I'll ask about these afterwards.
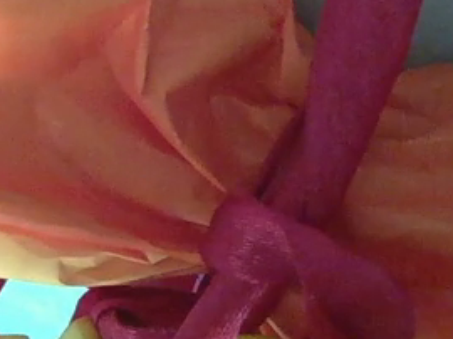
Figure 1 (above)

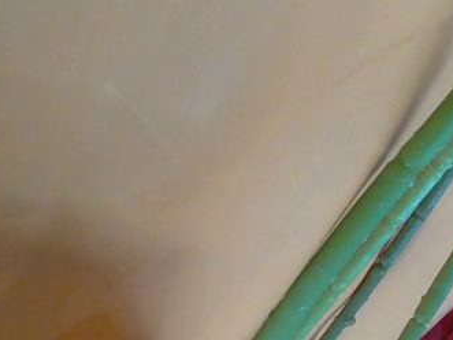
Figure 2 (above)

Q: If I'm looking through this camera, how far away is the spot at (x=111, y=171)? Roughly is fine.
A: 6 centimetres
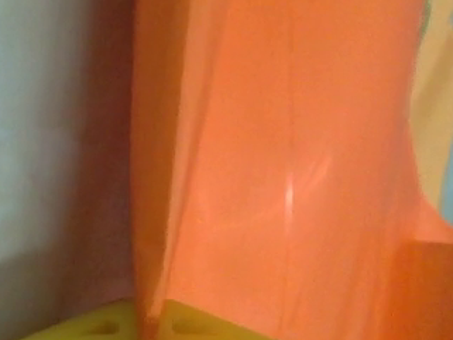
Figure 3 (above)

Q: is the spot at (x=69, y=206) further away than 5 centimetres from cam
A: Yes
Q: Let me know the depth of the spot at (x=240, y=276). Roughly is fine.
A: 13 centimetres
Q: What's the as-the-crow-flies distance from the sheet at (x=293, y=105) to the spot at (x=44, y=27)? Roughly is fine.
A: 7 centimetres
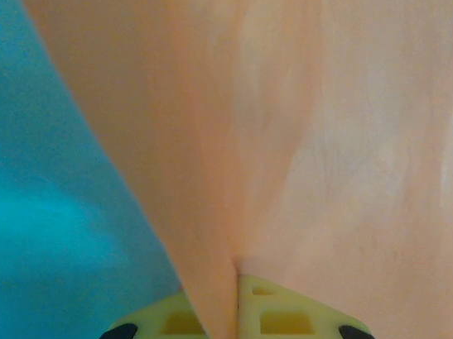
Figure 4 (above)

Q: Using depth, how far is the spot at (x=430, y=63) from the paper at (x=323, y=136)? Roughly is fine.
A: 5 centimetres
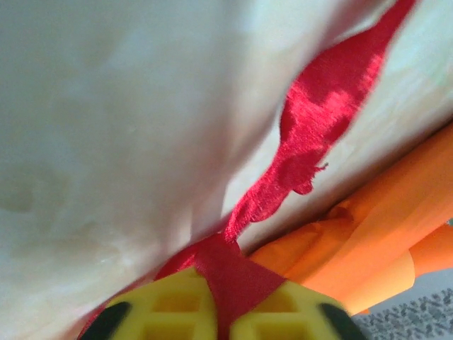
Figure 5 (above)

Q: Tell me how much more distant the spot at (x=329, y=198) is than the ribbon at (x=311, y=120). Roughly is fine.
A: 13 centimetres
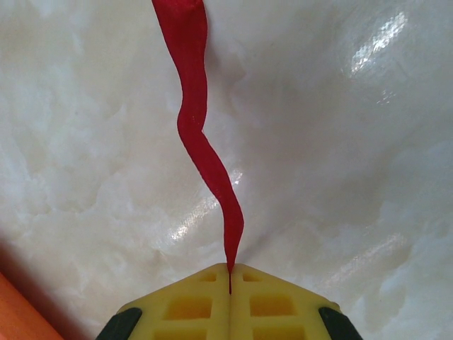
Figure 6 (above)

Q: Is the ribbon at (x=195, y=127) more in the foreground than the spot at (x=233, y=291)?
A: No
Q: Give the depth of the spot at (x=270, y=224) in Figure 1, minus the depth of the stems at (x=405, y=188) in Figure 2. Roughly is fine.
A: -4 centimetres
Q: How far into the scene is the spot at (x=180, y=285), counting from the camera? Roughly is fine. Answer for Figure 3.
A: 11 centimetres
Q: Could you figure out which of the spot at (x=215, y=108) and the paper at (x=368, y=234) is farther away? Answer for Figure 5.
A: The paper at (x=368, y=234)
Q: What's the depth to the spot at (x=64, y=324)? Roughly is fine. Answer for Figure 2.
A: 7 centimetres
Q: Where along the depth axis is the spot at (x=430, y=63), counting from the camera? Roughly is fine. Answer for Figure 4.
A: 12 centimetres
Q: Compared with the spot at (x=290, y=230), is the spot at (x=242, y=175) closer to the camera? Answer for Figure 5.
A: Yes
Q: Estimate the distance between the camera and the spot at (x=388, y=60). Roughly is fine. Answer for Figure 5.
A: 9 centimetres
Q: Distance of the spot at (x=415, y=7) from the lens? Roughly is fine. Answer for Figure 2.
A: 9 centimetres
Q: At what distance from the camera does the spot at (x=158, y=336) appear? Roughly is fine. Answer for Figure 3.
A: 8 centimetres
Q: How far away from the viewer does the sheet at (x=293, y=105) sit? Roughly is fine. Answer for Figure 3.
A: 14 centimetres
